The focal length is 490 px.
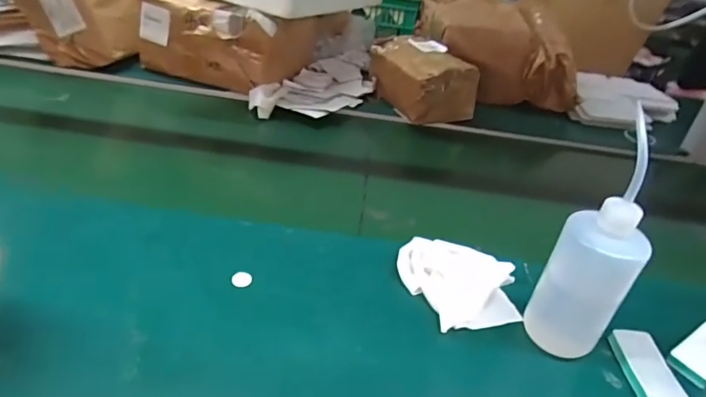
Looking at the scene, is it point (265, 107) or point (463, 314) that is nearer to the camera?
point (463, 314)

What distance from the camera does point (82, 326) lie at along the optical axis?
0.470 metres

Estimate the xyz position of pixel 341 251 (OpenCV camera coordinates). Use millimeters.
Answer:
(-15, 65, 600)

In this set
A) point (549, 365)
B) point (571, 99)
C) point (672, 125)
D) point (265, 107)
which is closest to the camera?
point (549, 365)

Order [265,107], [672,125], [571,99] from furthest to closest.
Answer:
[672,125]
[571,99]
[265,107]

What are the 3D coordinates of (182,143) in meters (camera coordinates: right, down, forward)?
(-0.375, -0.120, 1.078)

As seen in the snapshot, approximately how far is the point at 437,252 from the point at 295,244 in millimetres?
171

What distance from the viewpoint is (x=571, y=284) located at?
1.557ft

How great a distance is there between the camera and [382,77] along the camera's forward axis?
100.8cm

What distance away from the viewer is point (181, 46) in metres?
0.934

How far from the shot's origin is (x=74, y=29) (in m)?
0.928

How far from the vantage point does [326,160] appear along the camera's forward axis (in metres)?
1.081

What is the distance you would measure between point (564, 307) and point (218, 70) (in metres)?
0.729

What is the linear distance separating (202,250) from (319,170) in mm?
543

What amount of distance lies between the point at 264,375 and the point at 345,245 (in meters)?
0.203

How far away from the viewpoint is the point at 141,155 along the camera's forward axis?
1.083 metres

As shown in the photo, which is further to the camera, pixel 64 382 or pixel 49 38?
pixel 49 38

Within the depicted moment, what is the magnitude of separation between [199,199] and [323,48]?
0.452 m

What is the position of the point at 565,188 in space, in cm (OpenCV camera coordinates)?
(37.1, -1.8, 85.8)

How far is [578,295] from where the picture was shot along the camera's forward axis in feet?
1.557

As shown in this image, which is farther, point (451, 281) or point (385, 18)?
point (385, 18)

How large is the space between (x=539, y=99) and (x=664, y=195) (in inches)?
13.94

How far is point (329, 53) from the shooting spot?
3.800 feet
